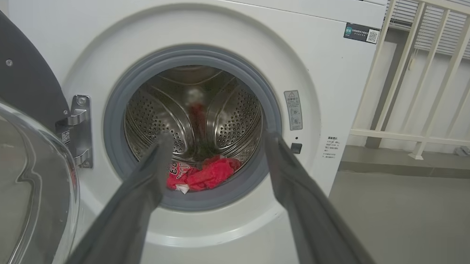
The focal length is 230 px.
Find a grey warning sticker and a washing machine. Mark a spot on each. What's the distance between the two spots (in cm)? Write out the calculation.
Grey warning sticker: pixel (294, 110), depth ≈ 44.3 cm
Washing machine: pixel (48, 22), depth ≈ 33.5 cm
Offset across the image ≈ 42.6 cm
Depth offset = 44.3 − 33.5 = 10.8 cm
Total distance = √(offset across the image² + depth offset²) = √(42.6² + 10.8²) = 43.9 cm
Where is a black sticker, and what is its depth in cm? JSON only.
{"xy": [358, 33], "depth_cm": 38.9}
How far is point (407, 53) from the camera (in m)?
1.373
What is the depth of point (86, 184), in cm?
44.3
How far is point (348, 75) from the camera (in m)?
0.412
